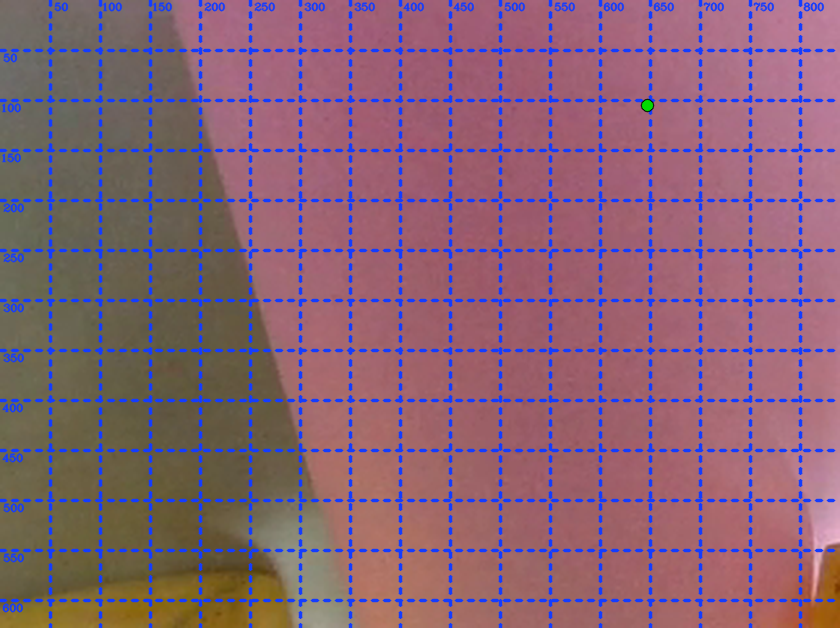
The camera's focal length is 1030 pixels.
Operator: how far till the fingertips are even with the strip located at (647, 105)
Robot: 0.8 centimetres
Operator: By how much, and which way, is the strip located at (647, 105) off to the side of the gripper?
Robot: right by 0.9 centimetres
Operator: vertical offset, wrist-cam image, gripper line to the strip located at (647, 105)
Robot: up by 3.9 centimetres
